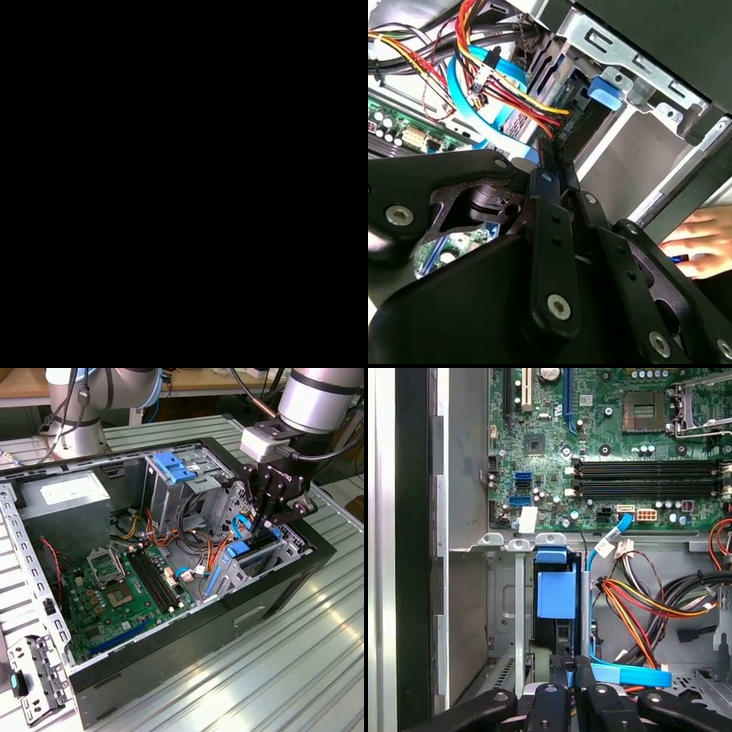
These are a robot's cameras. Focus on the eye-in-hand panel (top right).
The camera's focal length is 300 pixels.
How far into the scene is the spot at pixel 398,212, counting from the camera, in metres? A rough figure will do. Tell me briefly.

The distance between the lens and the spot at pixel 398,212 is 0.07 m.

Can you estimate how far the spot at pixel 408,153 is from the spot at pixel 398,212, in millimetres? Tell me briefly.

The distance from the spot at pixel 398,212 to the spot at pixel 408,153 is 253 mm.

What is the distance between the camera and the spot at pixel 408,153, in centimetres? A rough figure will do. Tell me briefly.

In camera coordinates, the spot at pixel 408,153 has a depth of 30 cm.

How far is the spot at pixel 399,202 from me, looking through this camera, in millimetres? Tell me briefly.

The spot at pixel 399,202 lies at roughly 72 mm from the camera.

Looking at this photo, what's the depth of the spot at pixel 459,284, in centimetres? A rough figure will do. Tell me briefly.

The spot at pixel 459,284 appears at a camera distance of 7 cm.

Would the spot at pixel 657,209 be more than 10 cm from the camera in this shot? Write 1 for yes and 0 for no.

1

